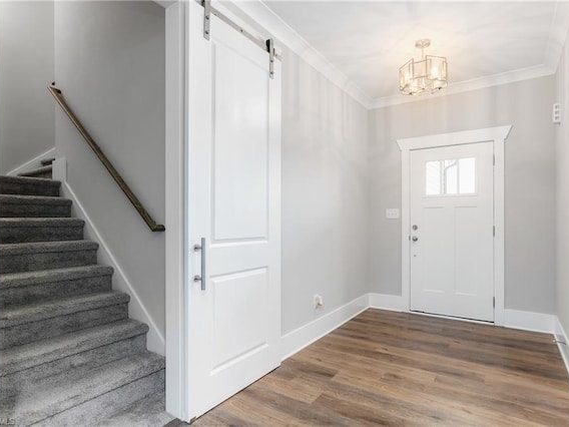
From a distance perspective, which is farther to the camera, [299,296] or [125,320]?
[299,296]

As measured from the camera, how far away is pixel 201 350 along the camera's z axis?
2.05 m

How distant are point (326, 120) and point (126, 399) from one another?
286cm

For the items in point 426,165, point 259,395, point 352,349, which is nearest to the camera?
point 259,395

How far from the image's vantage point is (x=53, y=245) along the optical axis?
102 inches

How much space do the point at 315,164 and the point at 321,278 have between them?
3.61ft

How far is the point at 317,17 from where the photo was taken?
105 inches

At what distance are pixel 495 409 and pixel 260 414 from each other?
55.3 inches

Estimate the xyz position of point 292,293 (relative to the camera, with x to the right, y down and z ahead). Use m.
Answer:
(0.07, 0.68, 2.98)

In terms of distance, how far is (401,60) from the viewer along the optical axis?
131 inches

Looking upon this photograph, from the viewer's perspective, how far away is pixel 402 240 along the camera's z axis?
4.27 m

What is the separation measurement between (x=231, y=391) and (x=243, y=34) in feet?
7.80

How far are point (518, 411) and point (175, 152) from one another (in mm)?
2525

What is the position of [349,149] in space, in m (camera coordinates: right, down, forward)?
(0.75, -0.74, 4.01)

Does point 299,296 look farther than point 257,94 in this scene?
Yes

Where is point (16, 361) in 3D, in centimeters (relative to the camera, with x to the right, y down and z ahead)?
(-139, 77, 184)

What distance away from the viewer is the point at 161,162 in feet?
7.59

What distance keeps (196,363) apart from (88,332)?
801 millimetres

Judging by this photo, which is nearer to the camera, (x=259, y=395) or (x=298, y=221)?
(x=259, y=395)

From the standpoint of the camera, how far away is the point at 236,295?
2.31m

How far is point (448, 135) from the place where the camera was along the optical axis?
3964 millimetres

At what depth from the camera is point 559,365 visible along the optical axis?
2645 millimetres

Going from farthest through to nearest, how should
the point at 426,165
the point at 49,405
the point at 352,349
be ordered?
the point at 426,165, the point at 352,349, the point at 49,405
